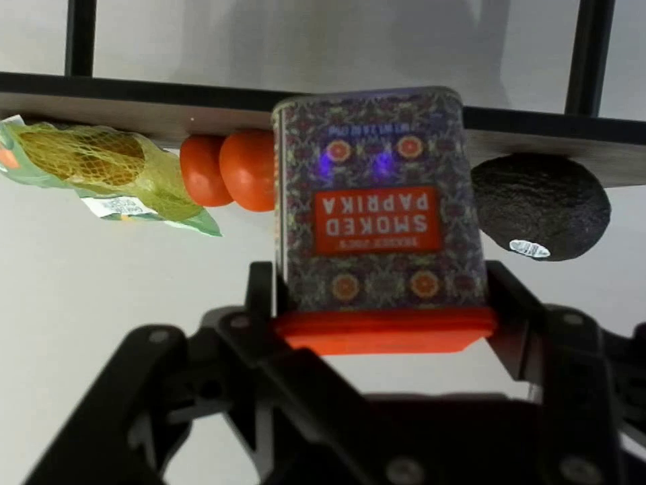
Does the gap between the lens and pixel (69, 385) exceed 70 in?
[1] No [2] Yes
[1]
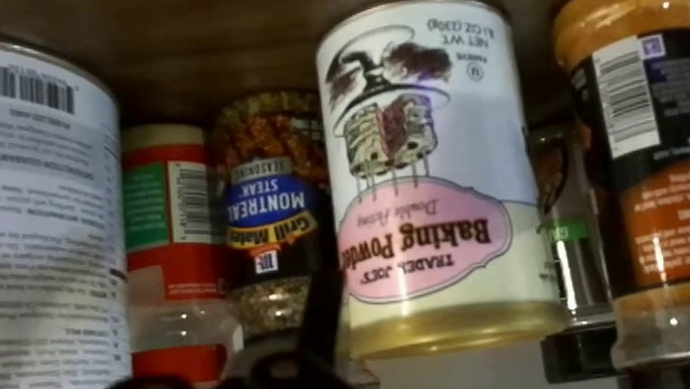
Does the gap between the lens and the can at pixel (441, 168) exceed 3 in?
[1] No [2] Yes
[2]
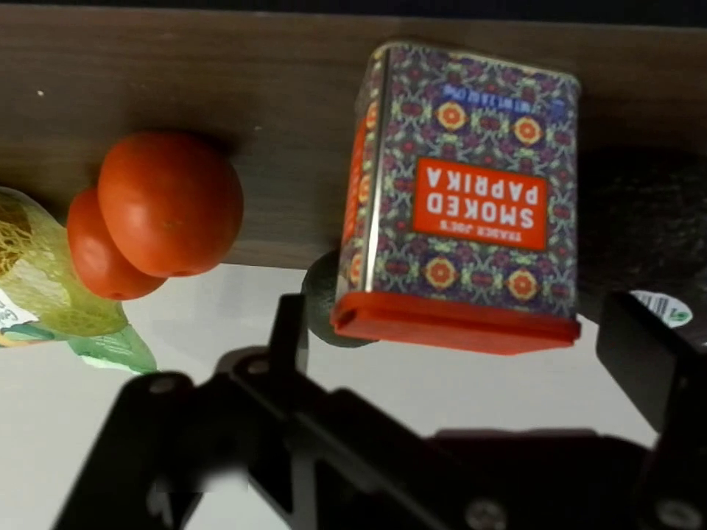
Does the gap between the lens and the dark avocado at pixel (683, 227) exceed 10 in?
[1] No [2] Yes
[1]
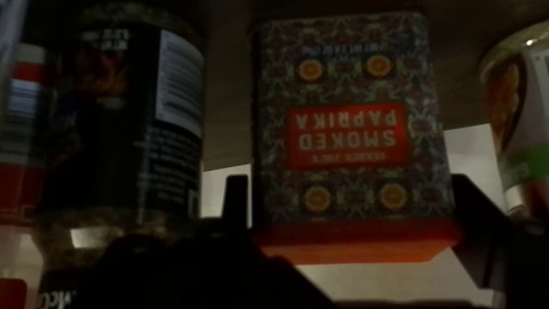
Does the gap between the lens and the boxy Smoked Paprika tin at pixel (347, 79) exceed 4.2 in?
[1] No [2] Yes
[2]
